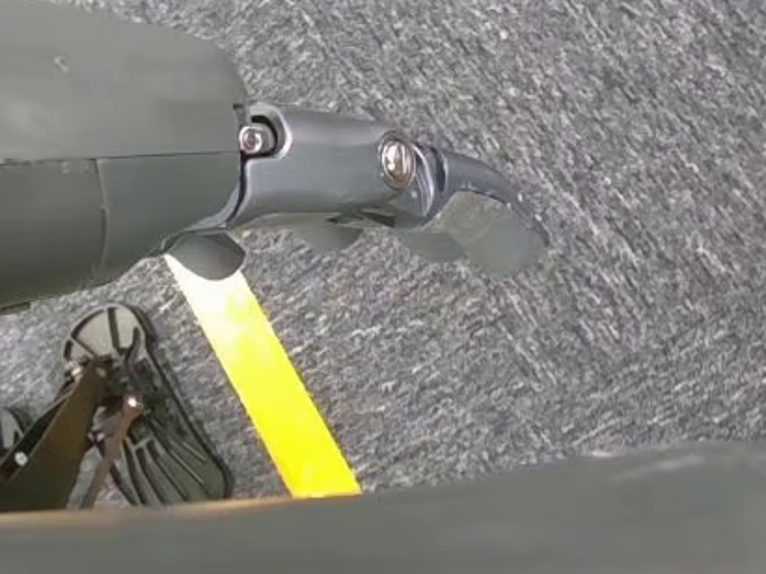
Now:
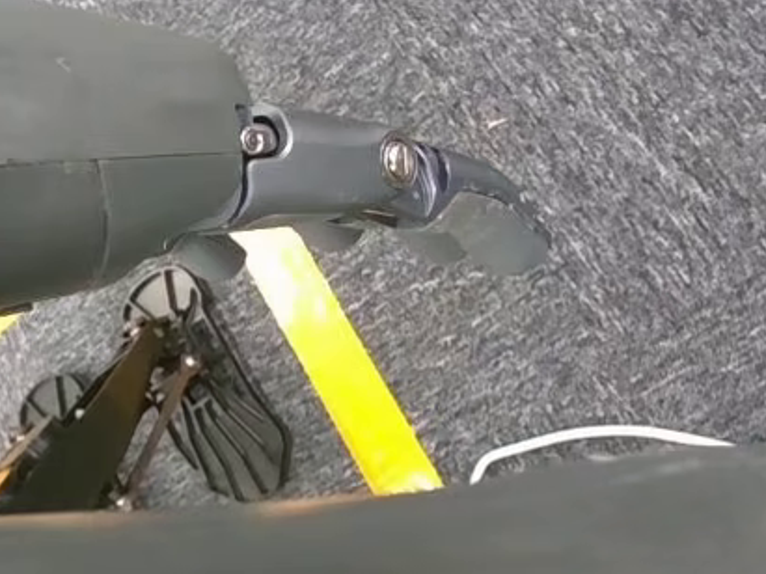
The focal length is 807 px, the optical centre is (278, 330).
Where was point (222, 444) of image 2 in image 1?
[164, 485]
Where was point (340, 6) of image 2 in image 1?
[288, 53]
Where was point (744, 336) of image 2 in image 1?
[669, 391]
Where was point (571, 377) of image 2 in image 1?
[506, 425]
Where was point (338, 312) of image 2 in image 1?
[281, 355]
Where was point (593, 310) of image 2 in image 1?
[528, 361]
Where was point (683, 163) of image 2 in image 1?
[614, 223]
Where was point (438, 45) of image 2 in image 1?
[384, 97]
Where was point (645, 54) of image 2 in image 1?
[580, 118]
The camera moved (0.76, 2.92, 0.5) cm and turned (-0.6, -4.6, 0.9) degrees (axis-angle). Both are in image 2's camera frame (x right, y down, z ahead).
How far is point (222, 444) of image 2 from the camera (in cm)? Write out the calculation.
Match in image 1: (164, 485)
Lens distortion: small
With the camera's turn undone = (164, 485) rotated by (0.6, 4.6, -0.9) degrees = (232, 476)
Parallax in y = 476 - 444 = 32 px
Pixels from centre = 476 - 330 = 146 px
Depth = (focal length × move down - pixels from centre × move ahead) / parallax = (807 × 2.92 - 146 × 0.5) / 32 = (2356.44 - 73) / 32 = 2283.44 / 32 = 71.4 cm
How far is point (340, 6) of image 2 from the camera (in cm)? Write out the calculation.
Match in image 1: (288, 53)
Lens distortion: small
With the camera's turn undone = (288, 53) rotated by (0.6, 4.6, -0.9) degrees = (349, 42)
Parallax in y = 42 - 6 = 36 px
Pixels from centre = 42 - 330 = -288 px
Depth = (focal length × move down - pixels from centre × move ahead) / parallax = (807 × 2.92 - (-288) × 0.5) / 36 = (2356.44 - (-144)) / 36 = 2500.44 / 36 = 69.5 cm
